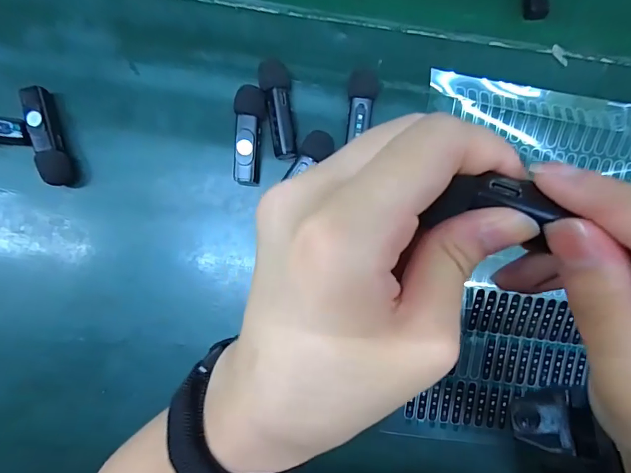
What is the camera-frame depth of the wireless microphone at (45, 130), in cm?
27.3
